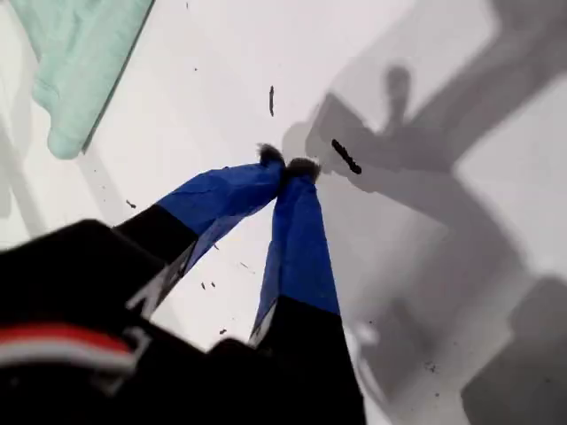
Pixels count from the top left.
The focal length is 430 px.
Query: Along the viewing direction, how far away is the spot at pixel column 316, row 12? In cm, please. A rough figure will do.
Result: ~16cm.
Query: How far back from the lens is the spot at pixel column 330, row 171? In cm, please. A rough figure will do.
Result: ~18cm.
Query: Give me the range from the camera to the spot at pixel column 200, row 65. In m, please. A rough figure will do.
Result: ~0.20m.
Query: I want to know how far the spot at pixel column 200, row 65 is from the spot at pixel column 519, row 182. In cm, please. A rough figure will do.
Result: ~14cm.
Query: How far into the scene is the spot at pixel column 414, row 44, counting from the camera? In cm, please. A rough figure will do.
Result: ~14cm.
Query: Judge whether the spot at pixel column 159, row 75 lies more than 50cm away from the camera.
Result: No.
